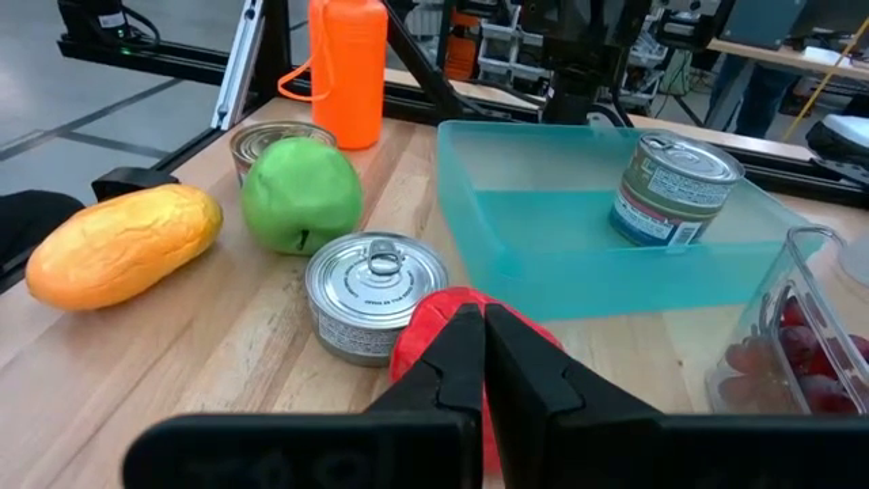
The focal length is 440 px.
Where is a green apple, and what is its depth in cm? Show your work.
Pixel: (303, 188)
Edge pixels: (247, 224), (350, 165)
Apparent span = √((350 - 247)² + (224 - 165)²) = 119 px
Physical span ≈ 7.6 cm
Distance from the camera = focal length × physical span / apparent span = 440 × 7.6 / 119 = 28.1 cm
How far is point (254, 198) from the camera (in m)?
0.276
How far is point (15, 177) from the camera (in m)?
1.669
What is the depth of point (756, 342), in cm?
23.6
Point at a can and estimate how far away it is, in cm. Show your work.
Pixel: (375, 270)
Edge pixels: (324, 345), (405, 237)
Apparent span = √((405 - 324)² + (345 - 237)²) = 135 px
Physical span ≈ 8.7 cm
Distance from the camera = focal length × physical span / apparent span = 440 × 8.7 / 135 = 28.4 cm
